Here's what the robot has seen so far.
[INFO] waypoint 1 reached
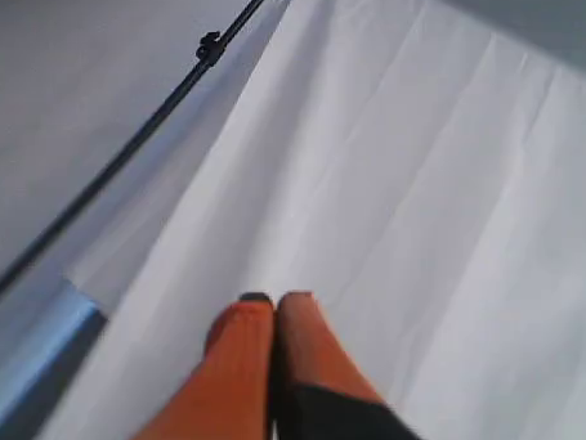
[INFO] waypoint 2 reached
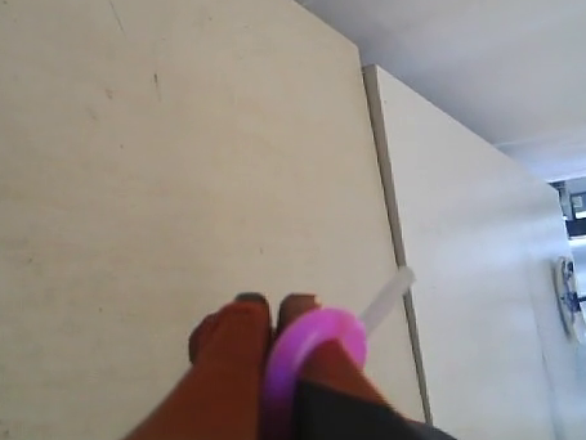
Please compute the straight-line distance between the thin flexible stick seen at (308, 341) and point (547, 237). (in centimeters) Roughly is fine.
175 cm.
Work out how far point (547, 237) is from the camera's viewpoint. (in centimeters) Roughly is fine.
172 cm.
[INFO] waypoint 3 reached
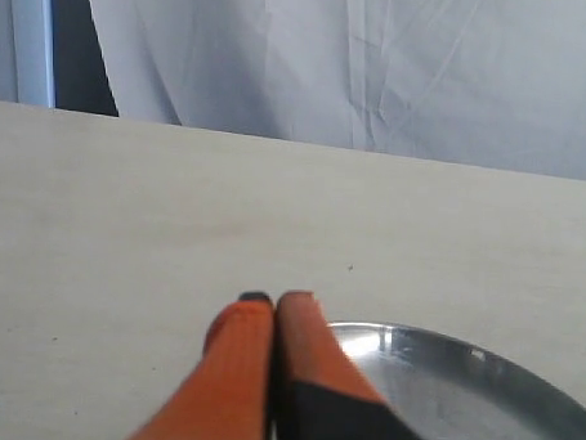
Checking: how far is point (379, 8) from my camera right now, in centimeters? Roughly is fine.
74 cm.
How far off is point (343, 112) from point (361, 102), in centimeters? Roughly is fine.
3 cm.
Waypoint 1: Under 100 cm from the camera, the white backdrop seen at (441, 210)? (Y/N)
Y.
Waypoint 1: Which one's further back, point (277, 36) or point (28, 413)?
Point (28, 413).
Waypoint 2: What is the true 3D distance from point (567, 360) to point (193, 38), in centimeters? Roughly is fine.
133 cm.
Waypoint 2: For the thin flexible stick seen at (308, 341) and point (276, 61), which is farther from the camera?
Point (276, 61).
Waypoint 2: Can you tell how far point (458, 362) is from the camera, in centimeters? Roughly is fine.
93 cm.
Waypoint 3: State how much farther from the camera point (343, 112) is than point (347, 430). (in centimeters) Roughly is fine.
73 cm.
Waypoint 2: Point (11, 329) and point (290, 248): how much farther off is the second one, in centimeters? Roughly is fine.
28 cm.
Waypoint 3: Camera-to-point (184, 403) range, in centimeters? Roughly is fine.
8 cm.
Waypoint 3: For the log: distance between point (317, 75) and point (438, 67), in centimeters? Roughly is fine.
15 cm.
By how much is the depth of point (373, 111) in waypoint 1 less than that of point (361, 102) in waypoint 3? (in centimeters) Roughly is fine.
13 cm.
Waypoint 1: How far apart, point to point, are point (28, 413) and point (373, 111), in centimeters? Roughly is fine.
56 cm.
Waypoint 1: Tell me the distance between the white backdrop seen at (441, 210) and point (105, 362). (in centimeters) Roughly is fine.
36 cm.
